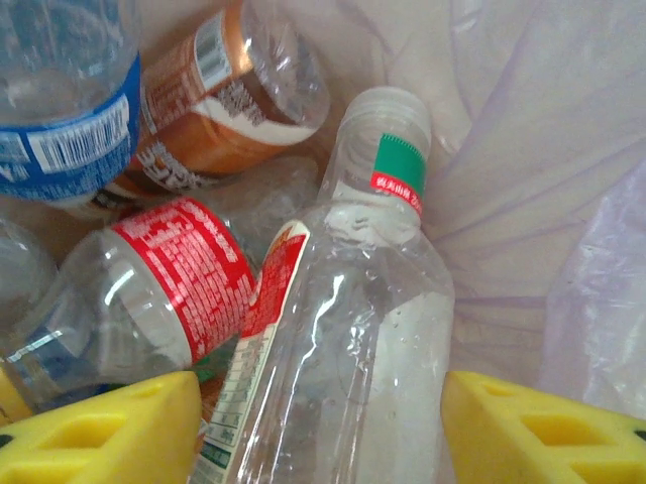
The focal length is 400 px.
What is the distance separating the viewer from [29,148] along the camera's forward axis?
0.12m

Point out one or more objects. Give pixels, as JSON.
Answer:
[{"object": "clear bottle", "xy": [343, 334]}]

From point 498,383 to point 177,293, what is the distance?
99 mm

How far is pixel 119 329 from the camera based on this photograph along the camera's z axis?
13.1 centimetres

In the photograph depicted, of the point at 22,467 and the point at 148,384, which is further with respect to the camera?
the point at 148,384

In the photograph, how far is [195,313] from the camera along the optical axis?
135 millimetres

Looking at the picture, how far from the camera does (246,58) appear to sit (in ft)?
0.45

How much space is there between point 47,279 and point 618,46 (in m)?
0.20

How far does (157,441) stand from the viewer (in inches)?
2.79

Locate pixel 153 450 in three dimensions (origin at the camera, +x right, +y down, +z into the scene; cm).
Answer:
(-2.9, 3.6, 6.9)

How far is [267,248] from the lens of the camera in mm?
154

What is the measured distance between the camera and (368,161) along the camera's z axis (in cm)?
14.8

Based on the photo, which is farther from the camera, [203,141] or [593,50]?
[203,141]

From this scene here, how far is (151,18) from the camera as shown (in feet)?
0.53

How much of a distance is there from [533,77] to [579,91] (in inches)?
0.57

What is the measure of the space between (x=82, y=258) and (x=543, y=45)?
0.16 m

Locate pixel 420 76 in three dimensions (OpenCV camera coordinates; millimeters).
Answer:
(41, -66, 157)
